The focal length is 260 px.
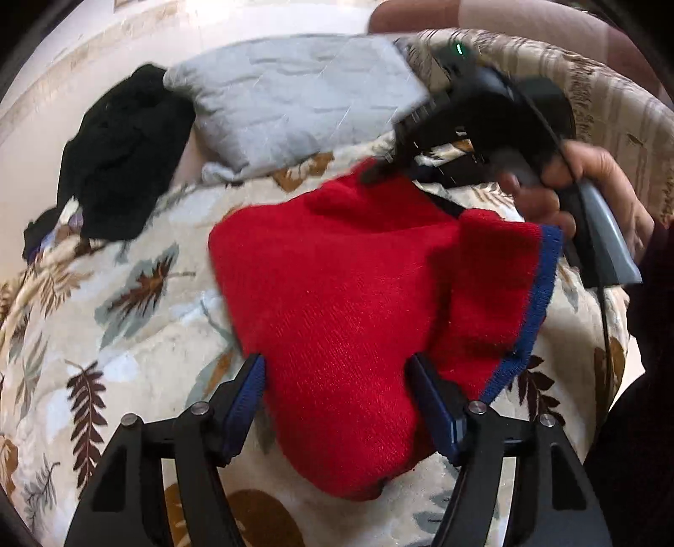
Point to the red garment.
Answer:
(350,285)

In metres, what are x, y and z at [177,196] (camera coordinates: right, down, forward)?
(-0.298, -0.177, 0.398)

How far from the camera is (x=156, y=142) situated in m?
0.349

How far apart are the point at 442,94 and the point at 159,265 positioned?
0.342m

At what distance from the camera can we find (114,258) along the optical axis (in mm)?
292

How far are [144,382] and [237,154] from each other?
35.0cm

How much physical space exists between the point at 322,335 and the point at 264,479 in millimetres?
104

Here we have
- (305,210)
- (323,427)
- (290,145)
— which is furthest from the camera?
(290,145)

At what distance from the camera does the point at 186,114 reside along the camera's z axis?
37.9 centimetres

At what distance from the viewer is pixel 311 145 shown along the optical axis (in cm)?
39.3

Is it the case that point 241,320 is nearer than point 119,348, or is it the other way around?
point 241,320

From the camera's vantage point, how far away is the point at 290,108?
1.195ft

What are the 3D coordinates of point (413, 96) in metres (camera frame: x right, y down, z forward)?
(0.192, -0.479, 0.485)

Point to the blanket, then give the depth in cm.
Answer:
(127, 337), 19.9 cm

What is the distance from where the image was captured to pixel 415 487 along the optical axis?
0.114 m

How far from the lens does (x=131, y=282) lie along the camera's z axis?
0.834 feet

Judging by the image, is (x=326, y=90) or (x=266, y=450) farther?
(x=326, y=90)

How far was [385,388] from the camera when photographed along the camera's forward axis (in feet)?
0.321

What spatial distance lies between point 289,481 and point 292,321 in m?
0.100
